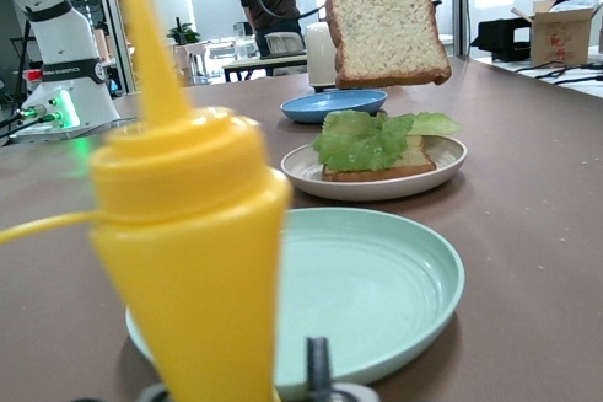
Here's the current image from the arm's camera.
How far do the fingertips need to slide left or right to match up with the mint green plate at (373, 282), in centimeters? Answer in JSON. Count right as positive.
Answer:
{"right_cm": 5.8}
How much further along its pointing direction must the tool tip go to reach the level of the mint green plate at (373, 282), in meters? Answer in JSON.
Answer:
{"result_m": 0.137}
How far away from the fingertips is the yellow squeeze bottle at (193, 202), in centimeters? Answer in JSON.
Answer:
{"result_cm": 10.5}
